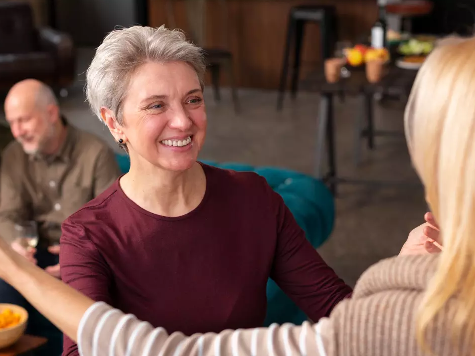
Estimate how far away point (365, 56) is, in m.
5.375
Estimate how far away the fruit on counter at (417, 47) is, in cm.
553.5
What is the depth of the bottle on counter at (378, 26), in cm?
549.6
